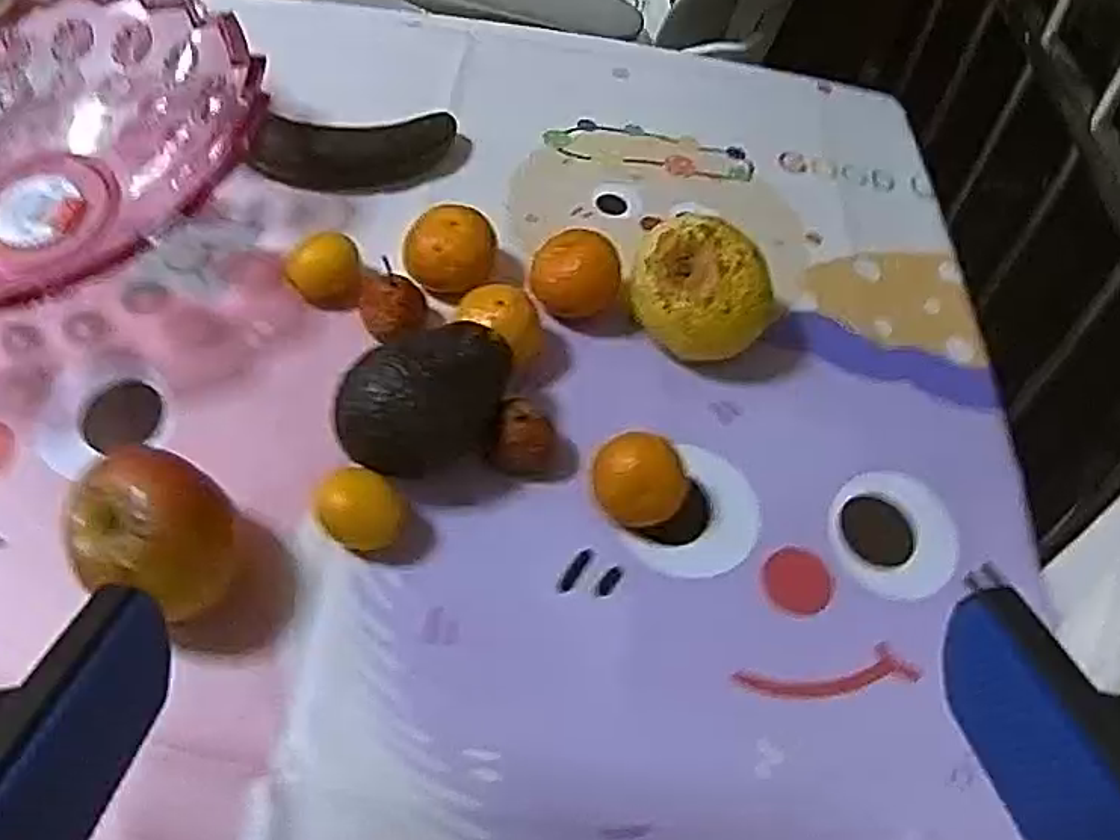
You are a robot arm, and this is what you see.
Would a robot that believes the red apple is further left than the dark avocado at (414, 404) in this view be mistaken?
no

Interpolating halfway from the dark avocado toward the red apple, is the new point to the left or right of where you started?
left

